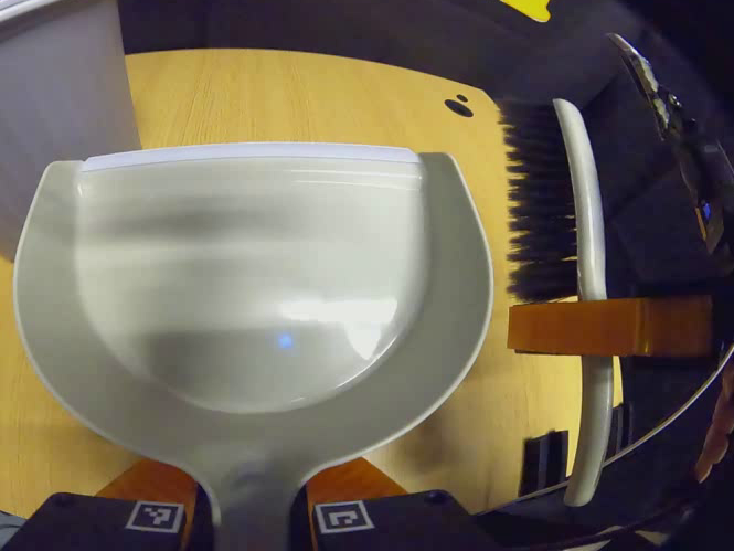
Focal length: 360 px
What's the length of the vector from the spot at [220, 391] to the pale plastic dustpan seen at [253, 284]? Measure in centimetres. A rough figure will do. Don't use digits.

Six centimetres

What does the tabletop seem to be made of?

Light wood or wood laminate

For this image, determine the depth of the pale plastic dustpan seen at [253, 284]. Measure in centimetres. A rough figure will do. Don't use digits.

Fifteen centimetres

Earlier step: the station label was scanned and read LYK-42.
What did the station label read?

LYK-42

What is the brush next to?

The dustpan, on its right

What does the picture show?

A gripper holds a pale dustpan over a light wooden table, with a dark-bristled brush held by an orange-fingered gripper on the right and a pale bin at the upper left.

